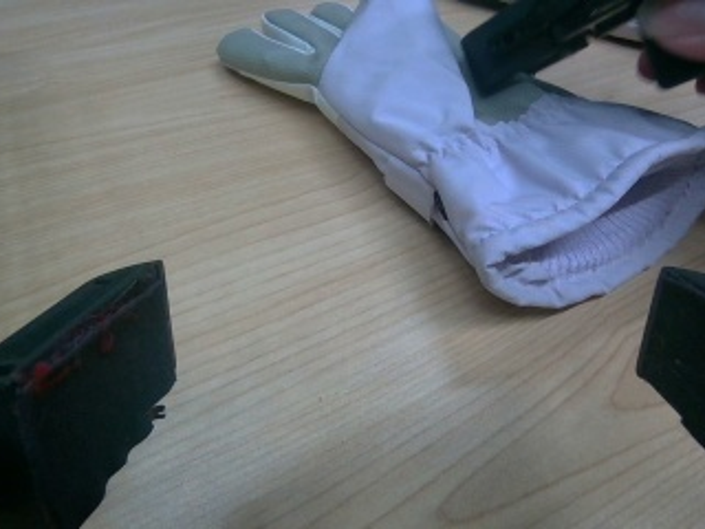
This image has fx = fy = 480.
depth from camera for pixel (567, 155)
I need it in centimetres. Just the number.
15.7

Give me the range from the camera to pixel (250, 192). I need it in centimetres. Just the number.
19.8

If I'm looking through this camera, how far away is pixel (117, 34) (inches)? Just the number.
12.5

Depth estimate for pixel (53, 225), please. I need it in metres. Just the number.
0.183

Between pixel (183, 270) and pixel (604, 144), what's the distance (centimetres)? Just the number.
14.8

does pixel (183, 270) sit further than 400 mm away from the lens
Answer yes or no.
no

